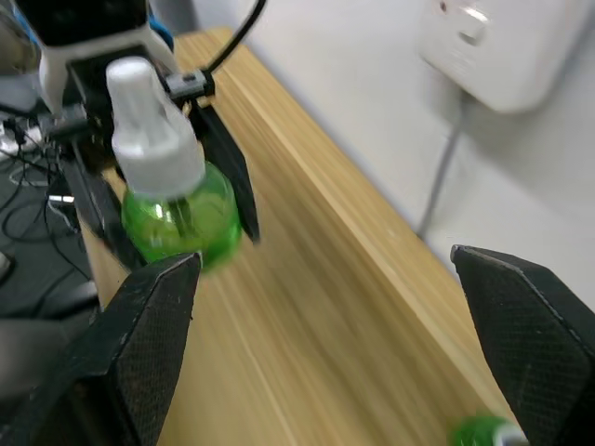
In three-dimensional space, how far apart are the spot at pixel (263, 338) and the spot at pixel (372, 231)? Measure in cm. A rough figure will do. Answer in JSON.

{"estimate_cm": 15}

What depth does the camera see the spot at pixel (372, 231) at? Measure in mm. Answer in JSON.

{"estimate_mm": 359}

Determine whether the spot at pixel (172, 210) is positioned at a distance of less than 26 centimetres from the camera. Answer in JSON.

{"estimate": true}

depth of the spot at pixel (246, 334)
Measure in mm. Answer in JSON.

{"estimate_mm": 294}

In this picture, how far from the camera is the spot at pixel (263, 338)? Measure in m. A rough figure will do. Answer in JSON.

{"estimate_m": 0.29}

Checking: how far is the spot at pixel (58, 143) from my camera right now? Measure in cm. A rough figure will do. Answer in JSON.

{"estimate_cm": 15}

